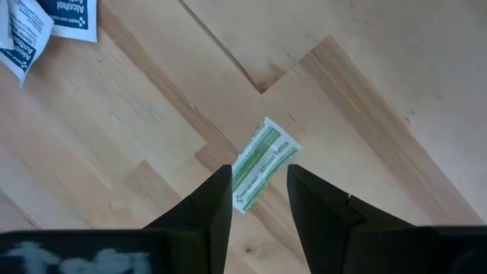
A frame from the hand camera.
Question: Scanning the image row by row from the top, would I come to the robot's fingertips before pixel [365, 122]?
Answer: no

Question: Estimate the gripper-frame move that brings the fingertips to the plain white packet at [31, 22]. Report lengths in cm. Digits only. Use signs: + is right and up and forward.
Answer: [-13, 7, 5]

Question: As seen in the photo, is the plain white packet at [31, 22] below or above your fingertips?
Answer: above

